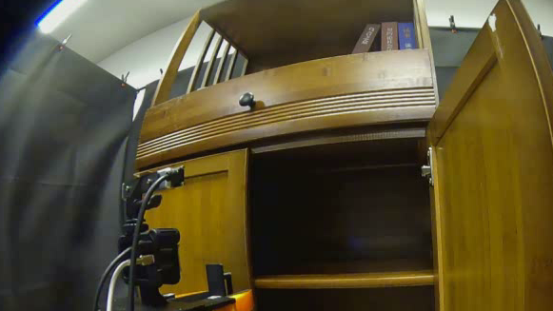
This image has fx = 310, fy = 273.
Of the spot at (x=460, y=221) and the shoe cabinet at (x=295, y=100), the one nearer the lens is the spot at (x=460, y=221).
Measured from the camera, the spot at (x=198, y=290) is 433mm away.
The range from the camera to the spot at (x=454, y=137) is 233mm.
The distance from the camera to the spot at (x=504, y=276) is 115mm.
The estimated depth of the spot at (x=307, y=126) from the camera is 424mm.
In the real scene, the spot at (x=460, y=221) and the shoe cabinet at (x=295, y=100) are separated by 309mm, point to point.
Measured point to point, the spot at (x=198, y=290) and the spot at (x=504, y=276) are 437mm apart.
